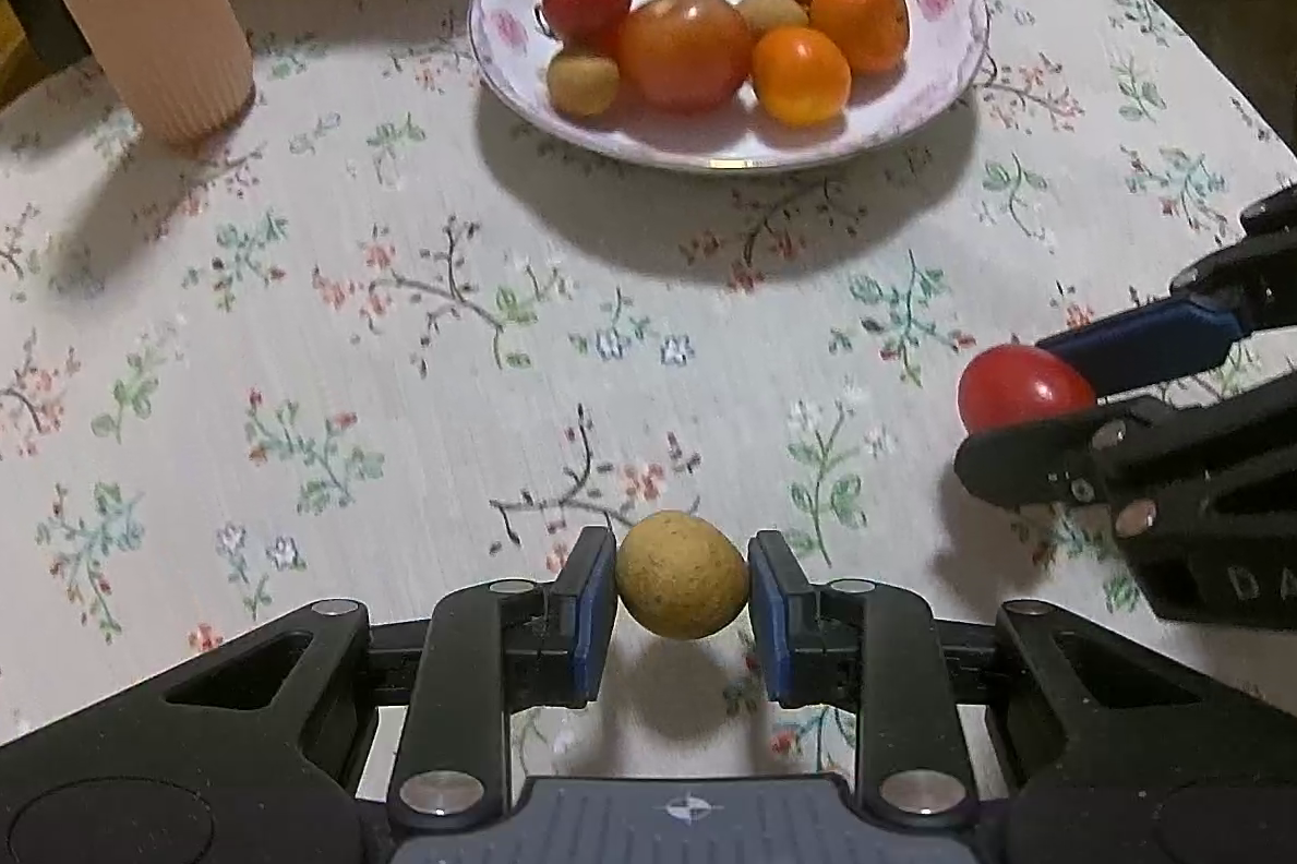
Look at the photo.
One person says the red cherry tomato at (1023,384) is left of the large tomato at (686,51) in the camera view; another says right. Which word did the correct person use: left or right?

Right

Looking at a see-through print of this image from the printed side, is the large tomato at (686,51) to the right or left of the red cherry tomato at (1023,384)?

Left

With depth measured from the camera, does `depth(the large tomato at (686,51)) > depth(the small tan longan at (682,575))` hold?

Yes

